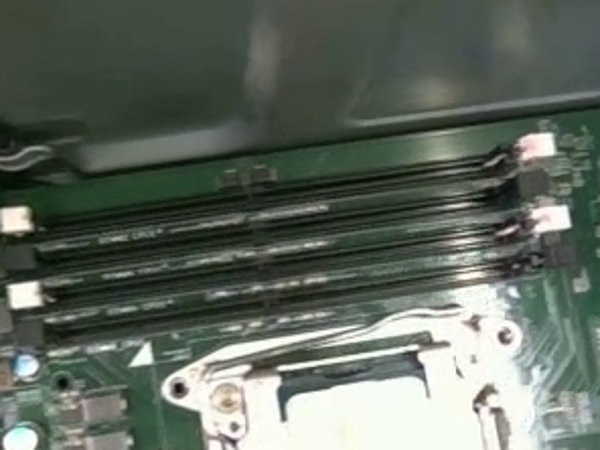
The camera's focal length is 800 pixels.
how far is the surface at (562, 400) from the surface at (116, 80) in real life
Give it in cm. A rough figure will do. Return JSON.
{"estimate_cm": 15}

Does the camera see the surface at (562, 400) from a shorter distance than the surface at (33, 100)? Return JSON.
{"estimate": false}

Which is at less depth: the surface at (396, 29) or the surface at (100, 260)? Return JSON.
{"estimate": "surface at (396, 29)"}

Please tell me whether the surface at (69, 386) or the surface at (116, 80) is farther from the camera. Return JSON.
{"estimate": "surface at (69, 386)"}

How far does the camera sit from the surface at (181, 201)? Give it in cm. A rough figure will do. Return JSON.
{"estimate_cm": 23}

